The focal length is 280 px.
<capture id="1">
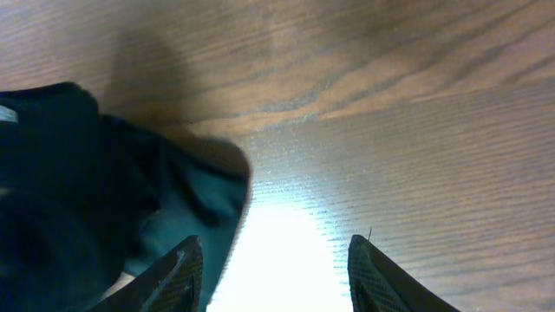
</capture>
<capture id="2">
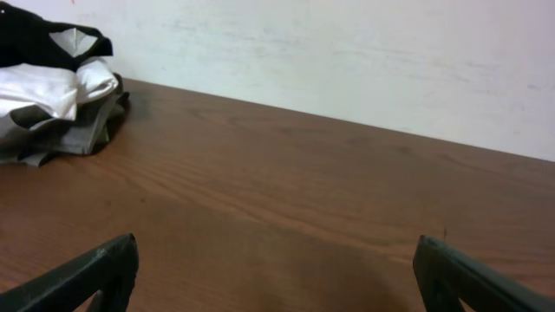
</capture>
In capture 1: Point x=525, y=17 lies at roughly 20.6cm from the camera.
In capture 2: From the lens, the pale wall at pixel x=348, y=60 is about 54.8cm away.
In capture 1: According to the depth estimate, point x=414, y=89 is 22.7cm from the camera.
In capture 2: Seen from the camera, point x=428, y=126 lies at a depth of 56.6cm.
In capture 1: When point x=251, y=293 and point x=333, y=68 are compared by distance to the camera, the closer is point x=333, y=68.
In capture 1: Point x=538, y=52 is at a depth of 20.6cm.
